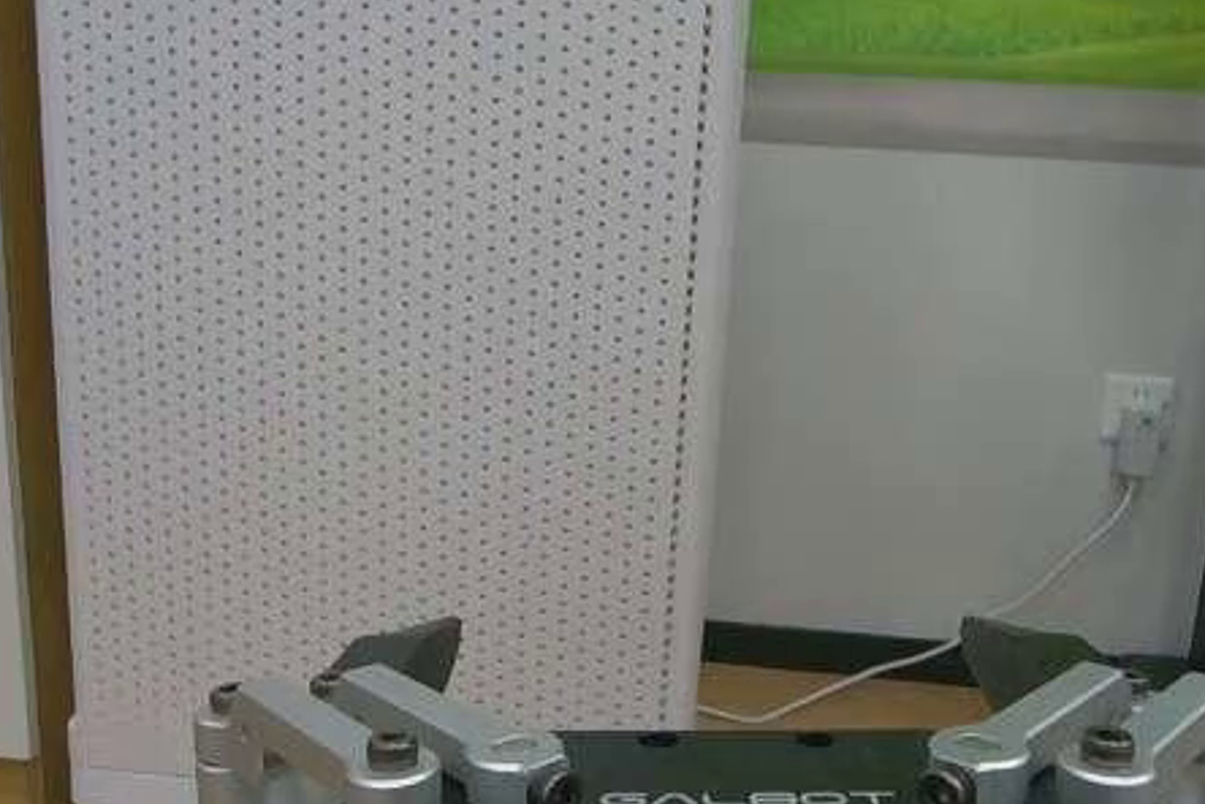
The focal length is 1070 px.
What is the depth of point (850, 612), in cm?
142.8
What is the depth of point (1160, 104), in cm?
125.8
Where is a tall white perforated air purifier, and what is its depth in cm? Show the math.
Location: (386, 215)
Endpoints: (52, 270), (725, 270)
Apparent size = 725 - 52 = 673 px
Actual size ≈ 54.4 cm
Depth = focal length × actual size / apparent size = 1070 × 54.4 / 673 = 86.5 cm
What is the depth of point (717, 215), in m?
0.823
